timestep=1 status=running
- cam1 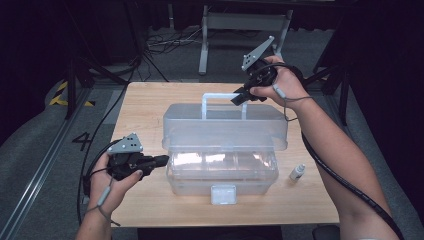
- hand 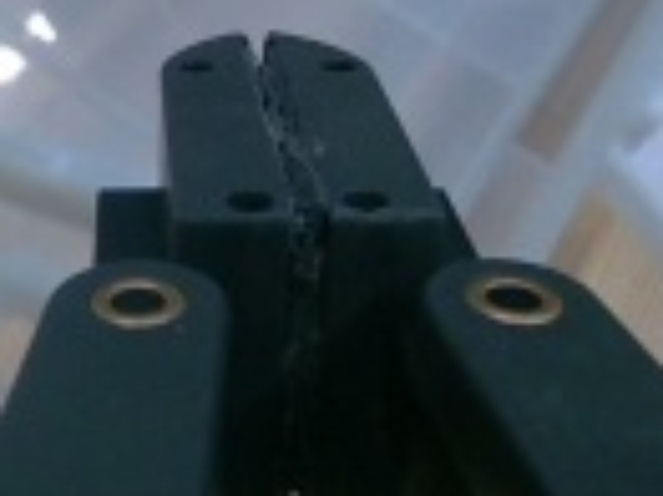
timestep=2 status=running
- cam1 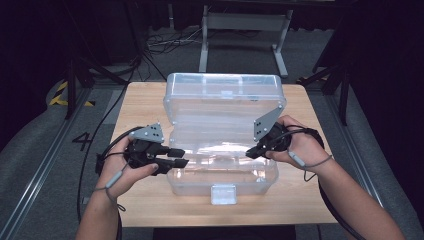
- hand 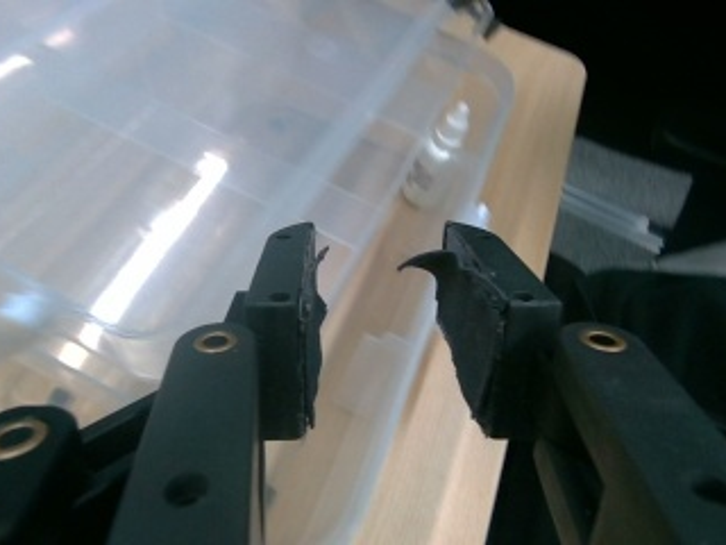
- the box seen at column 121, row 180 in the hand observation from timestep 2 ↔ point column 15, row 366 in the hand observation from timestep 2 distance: 14.5 cm.
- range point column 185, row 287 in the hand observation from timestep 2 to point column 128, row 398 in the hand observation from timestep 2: 7.6 cm.
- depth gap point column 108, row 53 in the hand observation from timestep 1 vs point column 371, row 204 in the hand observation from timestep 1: 22.7 cm.
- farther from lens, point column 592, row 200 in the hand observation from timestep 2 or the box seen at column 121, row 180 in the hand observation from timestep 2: Point column 592, row 200 in the hand observation from timestep 2.
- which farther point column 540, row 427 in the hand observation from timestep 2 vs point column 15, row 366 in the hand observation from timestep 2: Point column 15, row 366 in the hand observation from timestep 2.
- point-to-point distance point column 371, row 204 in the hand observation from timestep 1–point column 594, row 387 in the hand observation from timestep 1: 2.7 cm.
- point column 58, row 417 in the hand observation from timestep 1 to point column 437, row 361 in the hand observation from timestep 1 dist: 2.7 cm.
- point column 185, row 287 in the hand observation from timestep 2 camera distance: 30.9 cm.
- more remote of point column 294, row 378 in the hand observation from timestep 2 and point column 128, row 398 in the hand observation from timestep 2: Point column 128, row 398 in the hand observation from timestep 2.
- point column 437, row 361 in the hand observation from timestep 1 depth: 7.8 cm.
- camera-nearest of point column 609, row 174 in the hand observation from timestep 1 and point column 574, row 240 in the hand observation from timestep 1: Point column 609, row 174 in the hand observation from timestep 1.
